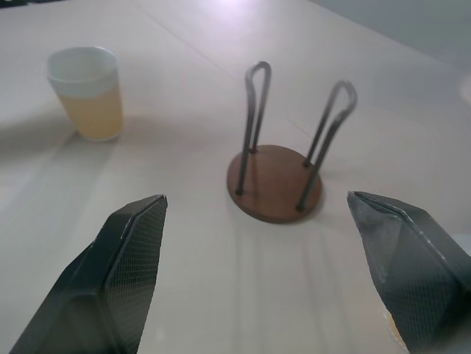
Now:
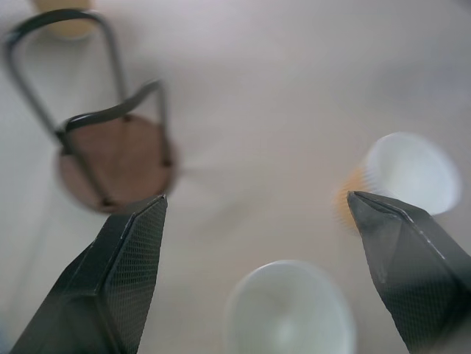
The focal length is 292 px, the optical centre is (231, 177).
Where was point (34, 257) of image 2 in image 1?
out of view
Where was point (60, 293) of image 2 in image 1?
on the gripper
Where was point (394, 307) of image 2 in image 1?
on the gripper
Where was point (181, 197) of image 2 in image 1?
[200, 311]
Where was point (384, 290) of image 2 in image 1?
on the gripper
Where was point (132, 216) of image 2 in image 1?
on the gripper
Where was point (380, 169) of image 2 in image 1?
hidden
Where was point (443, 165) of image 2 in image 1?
out of view
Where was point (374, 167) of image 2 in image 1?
hidden
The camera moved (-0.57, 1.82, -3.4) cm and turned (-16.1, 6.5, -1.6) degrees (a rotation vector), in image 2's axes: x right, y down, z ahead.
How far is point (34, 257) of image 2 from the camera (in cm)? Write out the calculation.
Same point in image 1: out of view, so can't triangulate
Depth by eye ≈ 23.3 cm
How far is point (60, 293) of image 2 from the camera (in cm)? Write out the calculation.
Same point in image 1: it moves with the camera, so can't triangulate
Depth by eye ≈ 5.7 cm
